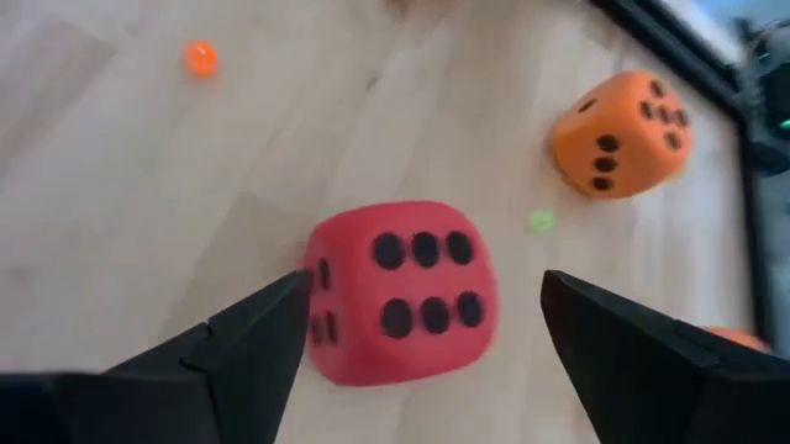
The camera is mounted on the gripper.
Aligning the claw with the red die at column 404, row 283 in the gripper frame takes 0.2 inches to the left and 1.1 inches down.
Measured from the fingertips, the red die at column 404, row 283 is 2.5 inches away.
